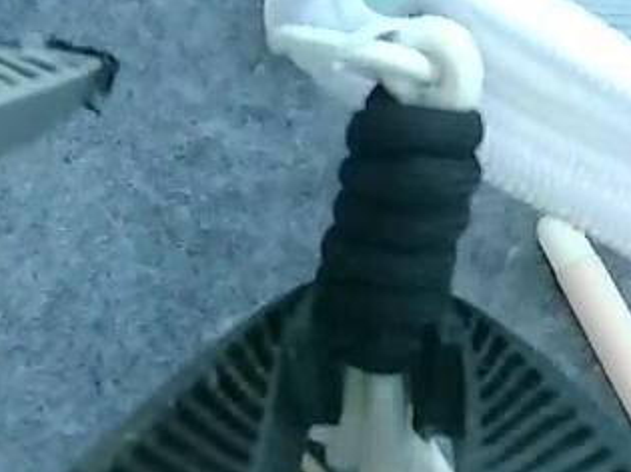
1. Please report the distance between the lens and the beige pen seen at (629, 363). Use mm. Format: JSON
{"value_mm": 209}
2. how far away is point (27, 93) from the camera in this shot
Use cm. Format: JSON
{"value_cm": 15.1}
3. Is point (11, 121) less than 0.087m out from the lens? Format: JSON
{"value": false}
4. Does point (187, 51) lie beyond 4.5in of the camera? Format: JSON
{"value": true}
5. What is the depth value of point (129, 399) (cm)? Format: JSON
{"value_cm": 22.5}
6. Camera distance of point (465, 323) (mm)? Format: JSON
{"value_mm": 120}
